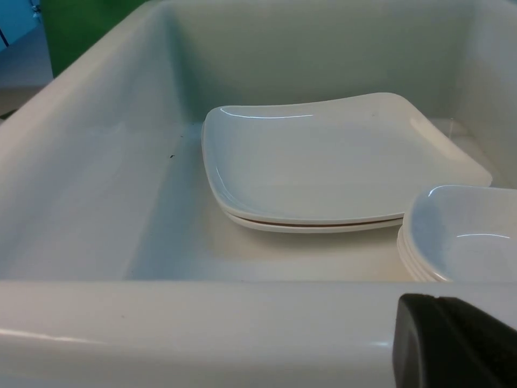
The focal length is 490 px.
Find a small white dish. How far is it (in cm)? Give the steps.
Position in the image: (329, 162)
Endpoints: (206, 172), (461, 149)
Span in the image = sqrt((461 - 206)**2 + (172 - 149)**2) = 256 px
True span ~ 23.9 cm
Depth = focal length * true span / span in the image = 490 * 23.9 / 256 = 45.7 cm
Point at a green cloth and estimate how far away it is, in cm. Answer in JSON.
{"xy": [78, 19], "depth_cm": 59.8}
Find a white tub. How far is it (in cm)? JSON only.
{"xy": [74, 201], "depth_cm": 29.7}
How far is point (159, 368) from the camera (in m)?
0.133
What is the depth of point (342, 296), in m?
0.141
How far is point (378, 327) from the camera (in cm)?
13.2
